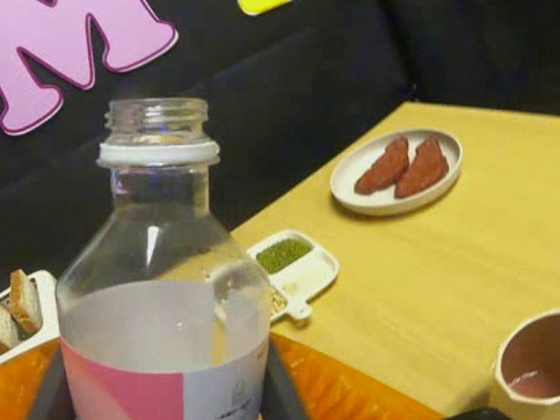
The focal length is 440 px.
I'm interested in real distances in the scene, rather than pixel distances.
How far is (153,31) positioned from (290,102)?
31.3 centimetres

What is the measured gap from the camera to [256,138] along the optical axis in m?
0.819

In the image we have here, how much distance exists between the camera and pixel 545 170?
511mm

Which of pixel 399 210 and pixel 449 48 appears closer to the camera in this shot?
pixel 399 210

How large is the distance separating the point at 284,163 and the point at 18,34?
55.2cm

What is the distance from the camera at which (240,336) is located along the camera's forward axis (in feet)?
0.364

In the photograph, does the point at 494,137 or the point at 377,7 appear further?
the point at 377,7

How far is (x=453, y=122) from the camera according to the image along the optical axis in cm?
72.6

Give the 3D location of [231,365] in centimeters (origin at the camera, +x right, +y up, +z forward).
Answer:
(-1.1, -4.6, 10.8)

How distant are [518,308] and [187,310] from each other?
38.2 centimetres

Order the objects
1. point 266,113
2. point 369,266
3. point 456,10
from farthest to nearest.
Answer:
point 456,10 > point 266,113 > point 369,266

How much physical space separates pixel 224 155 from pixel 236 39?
250 millimetres

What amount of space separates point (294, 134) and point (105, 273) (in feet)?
2.595

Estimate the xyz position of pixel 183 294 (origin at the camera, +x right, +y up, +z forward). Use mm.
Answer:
(-23, -24, 105)

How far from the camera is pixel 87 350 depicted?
102mm

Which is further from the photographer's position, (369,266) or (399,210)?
(399,210)

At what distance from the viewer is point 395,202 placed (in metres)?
0.597

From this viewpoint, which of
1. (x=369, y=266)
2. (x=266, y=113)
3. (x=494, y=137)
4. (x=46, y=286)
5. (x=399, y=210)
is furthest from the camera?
(x=266, y=113)

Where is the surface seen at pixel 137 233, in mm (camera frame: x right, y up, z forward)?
(-36, -7, 110)

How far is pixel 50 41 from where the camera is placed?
573mm

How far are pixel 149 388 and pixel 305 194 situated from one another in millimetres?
611

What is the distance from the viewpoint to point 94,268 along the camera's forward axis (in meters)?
0.107

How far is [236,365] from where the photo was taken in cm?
11.0
